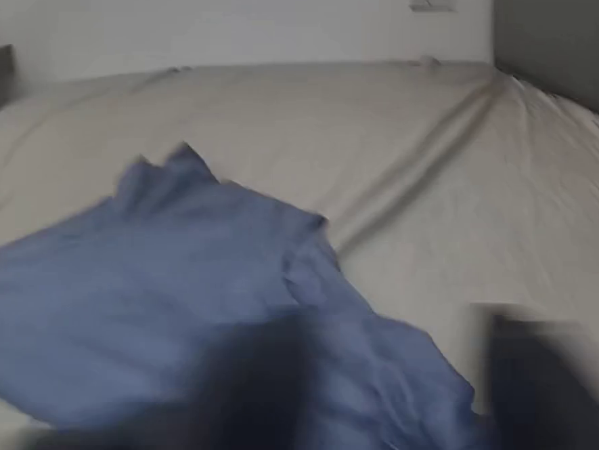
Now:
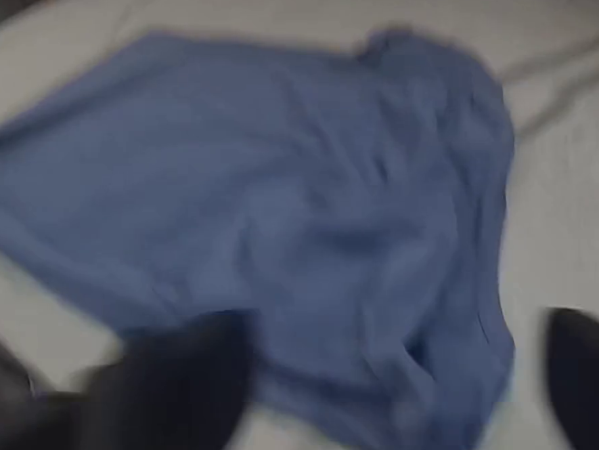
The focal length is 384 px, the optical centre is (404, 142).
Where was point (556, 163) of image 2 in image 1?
[414, 241]
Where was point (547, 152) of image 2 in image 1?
[405, 233]
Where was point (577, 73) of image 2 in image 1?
[433, 147]
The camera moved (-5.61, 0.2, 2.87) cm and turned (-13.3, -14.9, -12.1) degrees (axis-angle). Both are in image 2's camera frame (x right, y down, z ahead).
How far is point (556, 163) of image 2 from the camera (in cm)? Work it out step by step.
Match in image 1: (414, 241)
Lens distortion: too large to triangulate
Depth by eye: about 39.6 cm
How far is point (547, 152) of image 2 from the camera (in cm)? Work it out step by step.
Match in image 1: (405, 233)
Lens distortion: too large to triangulate
Depth by eye: about 41.1 cm
